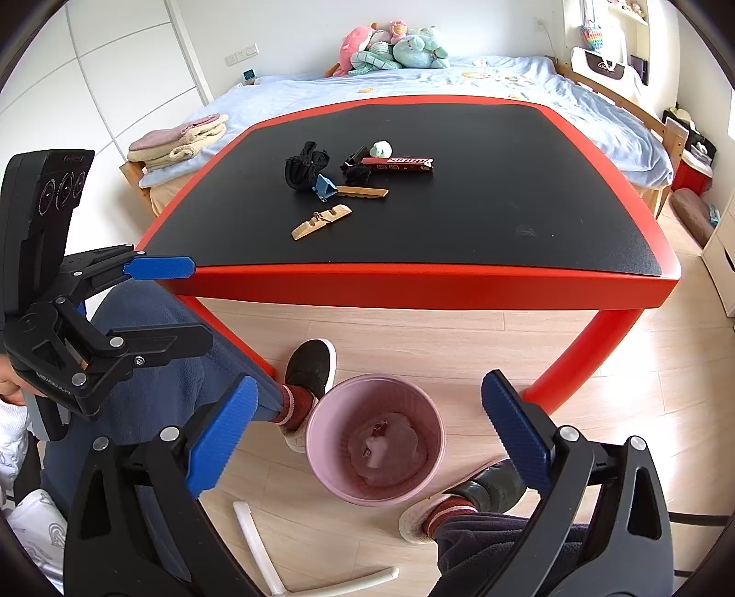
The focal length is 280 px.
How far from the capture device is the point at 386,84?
86.5 centimetres

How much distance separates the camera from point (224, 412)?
0.081m

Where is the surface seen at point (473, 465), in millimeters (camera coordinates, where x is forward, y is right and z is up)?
(486, 223, -351)

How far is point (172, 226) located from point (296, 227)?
24.4 cm

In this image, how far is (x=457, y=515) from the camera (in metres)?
0.299

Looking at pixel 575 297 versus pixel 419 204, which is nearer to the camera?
pixel 575 297

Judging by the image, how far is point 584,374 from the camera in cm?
33.2

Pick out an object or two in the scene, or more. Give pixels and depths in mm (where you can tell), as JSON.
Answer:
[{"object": "bed", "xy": [459, 78], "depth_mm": 845}, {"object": "white stick", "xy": [255, 541]}]

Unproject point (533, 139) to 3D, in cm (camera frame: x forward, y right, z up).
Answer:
(31.2, 24.2, 23.1)

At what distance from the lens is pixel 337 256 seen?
228mm

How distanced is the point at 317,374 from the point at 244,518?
41.1 centimetres

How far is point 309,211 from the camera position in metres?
0.277

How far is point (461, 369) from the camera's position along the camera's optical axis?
621 millimetres

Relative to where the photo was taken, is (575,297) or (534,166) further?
(534,166)

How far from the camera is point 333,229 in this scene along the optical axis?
0.249 metres

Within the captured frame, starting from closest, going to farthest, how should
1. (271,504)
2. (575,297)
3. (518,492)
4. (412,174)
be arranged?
(575,297) < (412,174) < (518,492) < (271,504)

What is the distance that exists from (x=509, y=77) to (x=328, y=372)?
1396 mm

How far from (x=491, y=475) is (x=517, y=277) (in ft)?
1.444
